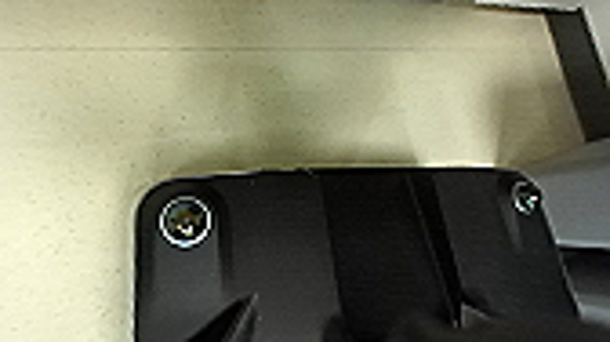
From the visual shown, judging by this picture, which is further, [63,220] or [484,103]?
[484,103]

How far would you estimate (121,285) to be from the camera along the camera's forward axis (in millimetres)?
590

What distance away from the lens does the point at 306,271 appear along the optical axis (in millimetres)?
399

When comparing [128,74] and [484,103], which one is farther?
[484,103]

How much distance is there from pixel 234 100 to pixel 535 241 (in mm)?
633

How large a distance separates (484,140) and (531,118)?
242 mm

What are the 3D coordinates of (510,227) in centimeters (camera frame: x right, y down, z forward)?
(33.2, 9.1, 53.3)

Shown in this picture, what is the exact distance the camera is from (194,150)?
68.4 cm

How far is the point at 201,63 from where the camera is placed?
28.52 inches

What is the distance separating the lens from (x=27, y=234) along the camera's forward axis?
1.849 ft

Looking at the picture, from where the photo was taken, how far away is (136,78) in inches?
26.52

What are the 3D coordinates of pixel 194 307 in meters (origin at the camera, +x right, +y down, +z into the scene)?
(-0.119, 0.147, 0.355)

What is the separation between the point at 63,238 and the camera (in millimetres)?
578

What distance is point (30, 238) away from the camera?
0.564 m

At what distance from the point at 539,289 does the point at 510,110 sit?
0.716 metres

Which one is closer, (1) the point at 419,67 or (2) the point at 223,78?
(2) the point at 223,78

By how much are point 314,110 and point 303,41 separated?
0.593 ft

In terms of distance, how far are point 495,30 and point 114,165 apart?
1193 mm

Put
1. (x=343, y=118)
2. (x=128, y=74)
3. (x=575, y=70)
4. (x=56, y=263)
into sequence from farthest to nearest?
(x=575, y=70)
(x=343, y=118)
(x=128, y=74)
(x=56, y=263)

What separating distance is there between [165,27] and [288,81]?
29.1cm

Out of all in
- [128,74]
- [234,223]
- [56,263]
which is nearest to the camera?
[234,223]

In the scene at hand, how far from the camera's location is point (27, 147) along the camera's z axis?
1.937ft

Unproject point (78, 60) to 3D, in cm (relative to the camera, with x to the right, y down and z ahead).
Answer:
(-44.5, -21.8, 64.6)
